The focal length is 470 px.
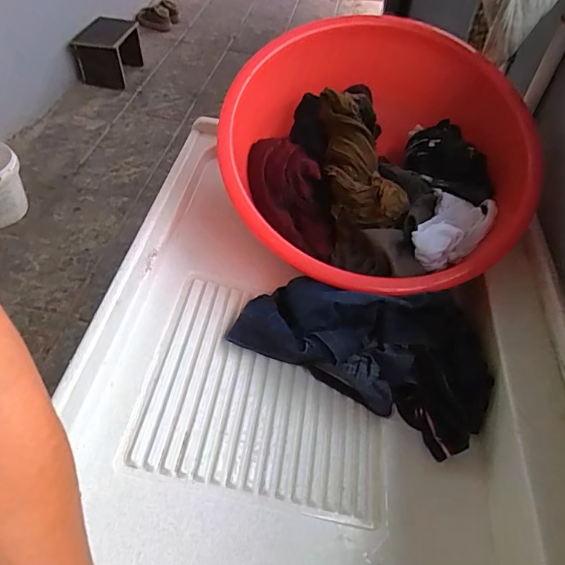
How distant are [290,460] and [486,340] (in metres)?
0.274

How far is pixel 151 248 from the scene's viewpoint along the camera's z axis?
62.0cm

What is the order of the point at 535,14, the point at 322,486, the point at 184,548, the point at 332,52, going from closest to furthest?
the point at 184,548
the point at 322,486
the point at 535,14
the point at 332,52

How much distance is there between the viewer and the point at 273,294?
617 mm

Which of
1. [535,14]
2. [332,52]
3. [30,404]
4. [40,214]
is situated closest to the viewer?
[30,404]

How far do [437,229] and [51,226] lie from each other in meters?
1.534

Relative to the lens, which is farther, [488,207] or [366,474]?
[488,207]

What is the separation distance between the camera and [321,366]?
1.889ft

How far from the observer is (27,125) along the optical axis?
7.232ft

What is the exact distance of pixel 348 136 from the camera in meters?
0.645

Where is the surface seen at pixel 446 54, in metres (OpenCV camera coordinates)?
(0.242, -0.337, 0.693)

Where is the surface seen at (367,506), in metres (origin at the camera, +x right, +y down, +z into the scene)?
(0.090, 0.239, 0.500)

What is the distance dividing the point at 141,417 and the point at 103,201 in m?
1.518

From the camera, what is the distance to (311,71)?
2.449ft

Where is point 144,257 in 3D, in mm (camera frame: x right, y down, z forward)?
(-180, -32, 612)

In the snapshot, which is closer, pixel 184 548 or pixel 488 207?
pixel 184 548

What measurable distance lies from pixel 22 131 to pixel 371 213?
2107 millimetres

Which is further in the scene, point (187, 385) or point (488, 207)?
point (488, 207)

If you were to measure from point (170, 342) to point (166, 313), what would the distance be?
39 millimetres

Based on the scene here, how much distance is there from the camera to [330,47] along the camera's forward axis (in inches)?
27.96

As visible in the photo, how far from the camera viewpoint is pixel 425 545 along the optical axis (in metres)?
0.484

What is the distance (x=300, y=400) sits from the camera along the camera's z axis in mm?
559

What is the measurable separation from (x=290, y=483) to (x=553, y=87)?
0.716 meters
